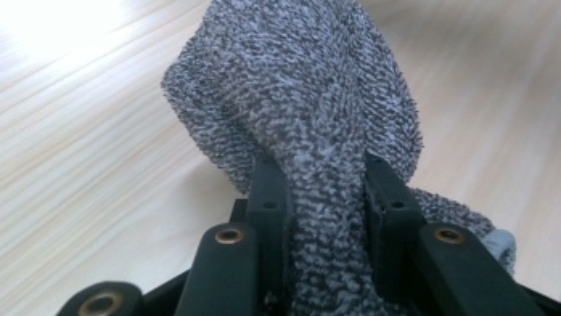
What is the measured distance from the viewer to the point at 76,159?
0.583 feet

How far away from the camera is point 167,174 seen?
0.18m

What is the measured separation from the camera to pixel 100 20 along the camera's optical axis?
0.23 m

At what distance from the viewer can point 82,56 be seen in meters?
0.21

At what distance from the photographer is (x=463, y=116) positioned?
0.23 metres

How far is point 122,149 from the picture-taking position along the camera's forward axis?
18.4 centimetres

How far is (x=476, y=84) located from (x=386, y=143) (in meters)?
0.19

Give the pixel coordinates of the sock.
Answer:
(307, 101)

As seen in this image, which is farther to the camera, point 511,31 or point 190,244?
point 511,31

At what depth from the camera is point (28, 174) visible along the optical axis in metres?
0.17

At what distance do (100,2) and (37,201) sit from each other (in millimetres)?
142

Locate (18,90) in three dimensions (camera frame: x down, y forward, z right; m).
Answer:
(-0.037, 0.192, -0.143)

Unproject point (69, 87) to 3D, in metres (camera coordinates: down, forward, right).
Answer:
(-0.040, 0.198, -0.119)

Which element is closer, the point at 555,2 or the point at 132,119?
the point at 132,119

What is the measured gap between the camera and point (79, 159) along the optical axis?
178mm

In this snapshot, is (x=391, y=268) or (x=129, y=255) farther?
(x=129, y=255)

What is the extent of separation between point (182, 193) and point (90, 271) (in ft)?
0.17
